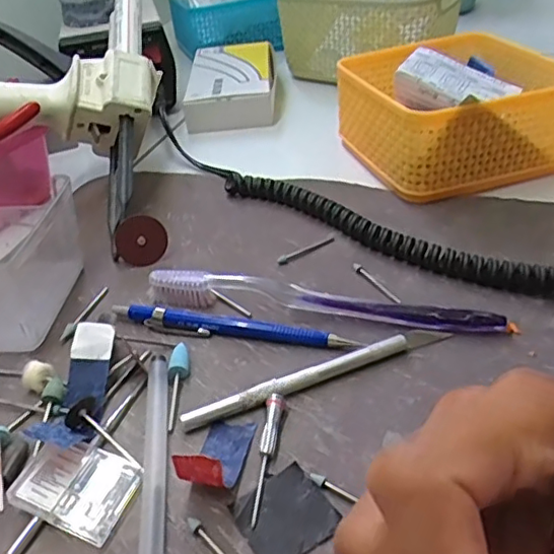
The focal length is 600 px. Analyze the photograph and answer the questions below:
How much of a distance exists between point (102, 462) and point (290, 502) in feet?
0.263

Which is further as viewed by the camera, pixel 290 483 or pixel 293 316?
pixel 293 316

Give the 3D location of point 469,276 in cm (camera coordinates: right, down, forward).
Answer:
(10.5, 0.0, 33.9)

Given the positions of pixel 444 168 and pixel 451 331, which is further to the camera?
pixel 444 168

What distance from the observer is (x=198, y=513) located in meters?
0.239

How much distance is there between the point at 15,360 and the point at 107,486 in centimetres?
10.9

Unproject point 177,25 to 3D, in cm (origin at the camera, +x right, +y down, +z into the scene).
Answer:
(-12.2, -30.7, 72.2)

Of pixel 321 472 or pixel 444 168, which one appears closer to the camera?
pixel 321 472

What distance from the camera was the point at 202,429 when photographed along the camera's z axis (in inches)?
10.70

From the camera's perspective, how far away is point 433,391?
0.279 metres

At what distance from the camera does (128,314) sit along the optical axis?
0.331 meters

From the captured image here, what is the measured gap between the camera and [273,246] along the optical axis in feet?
1.271

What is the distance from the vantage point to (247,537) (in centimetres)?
23.1

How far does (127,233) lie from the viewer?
0.371m

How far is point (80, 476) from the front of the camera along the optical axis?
247 millimetres

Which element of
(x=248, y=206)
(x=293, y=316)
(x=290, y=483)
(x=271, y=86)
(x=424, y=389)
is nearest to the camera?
(x=290, y=483)

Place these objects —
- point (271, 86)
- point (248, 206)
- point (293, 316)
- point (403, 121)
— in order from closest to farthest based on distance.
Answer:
point (293, 316)
point (403, 121)
point (248, 206)
point (271, 86)

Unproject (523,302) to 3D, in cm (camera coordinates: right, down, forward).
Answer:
(13.0, 1.4, 32.8)

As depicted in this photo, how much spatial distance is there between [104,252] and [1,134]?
10.7 centimetres

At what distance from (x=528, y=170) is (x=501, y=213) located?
0.148 feet

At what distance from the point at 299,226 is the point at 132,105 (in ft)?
0.472

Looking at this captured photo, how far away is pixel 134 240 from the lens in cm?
37.1

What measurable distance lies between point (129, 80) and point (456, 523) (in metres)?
0.378
